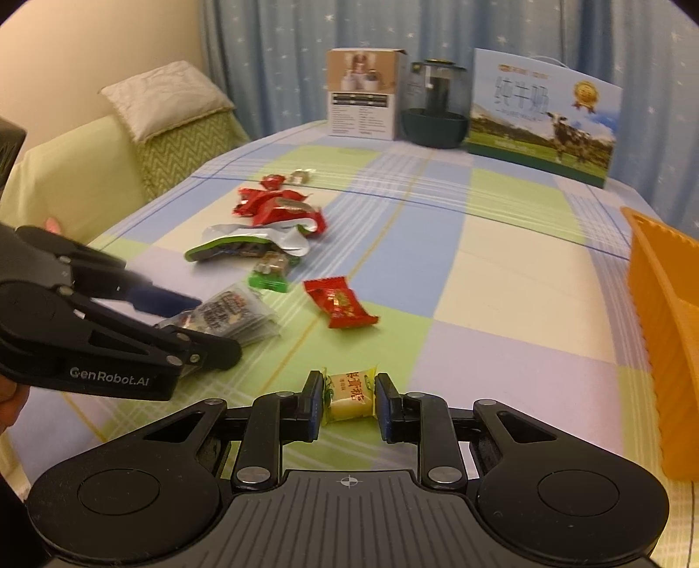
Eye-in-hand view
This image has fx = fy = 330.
**Question:** Which is farther out, point (150, 300) or the checked worktop at (502, 279)?
**Answer:** The checked worktop at (502, 279)

**Question:** In this picture, how far from the camera is point (424, 380)?
**Answer:** 18.0 centimeters

**Question:** Point (157, 237) closer than 10 centimeters to the lens?
**Answer:** Nope

**Question:** Which of point (91, 382) and point (572, 206) is at the front, depth-wise?
**Answer:** Point (91, 382)

**Question:** How far away does point (379, 194) sit from the point where this was shot?
**Answer:** 36.8 centimeters

**Question:** What's the range from the camera to point (333, 513)?
**Answer:** 4.7 centimeters

**Question:** Report the point-to-point distance between point (379, 194) and the checked worktop at (502, 279).
**Answer:** 18.5 centimeters

